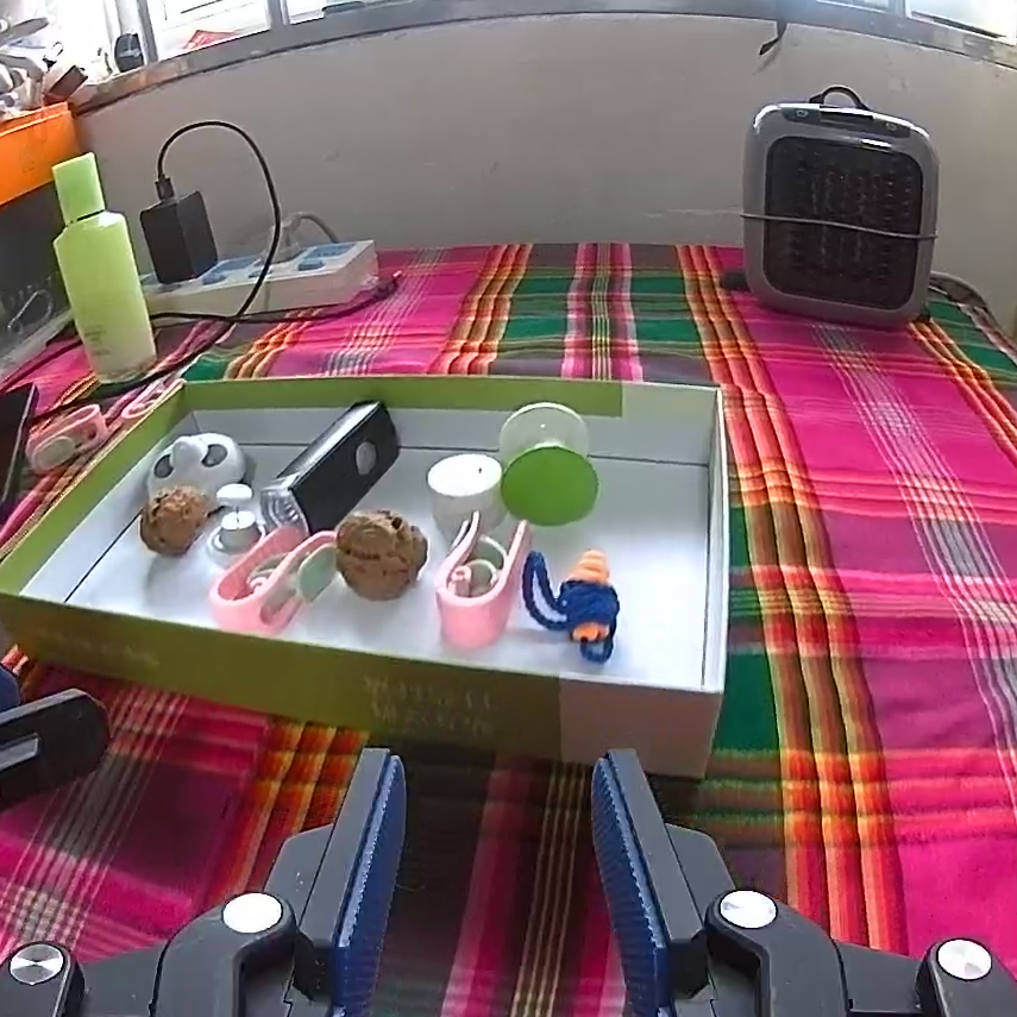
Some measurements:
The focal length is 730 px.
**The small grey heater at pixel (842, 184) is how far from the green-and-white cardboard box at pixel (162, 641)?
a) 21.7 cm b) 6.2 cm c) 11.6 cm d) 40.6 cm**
d

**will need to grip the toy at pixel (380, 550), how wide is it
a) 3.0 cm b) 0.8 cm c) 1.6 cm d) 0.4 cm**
a

